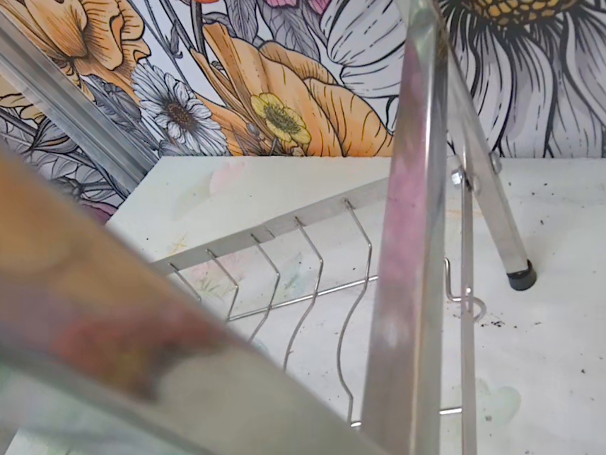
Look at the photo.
Looking at pixel (220, 182) and pixel (375, 13), the one further back is pixel (220, 182).
Pixel (107, 102) is more remote from the camera than pixel (587, 90) by 431 mm.
In camera coordinates, pixel (229, 129) has a depth of 569 mm.
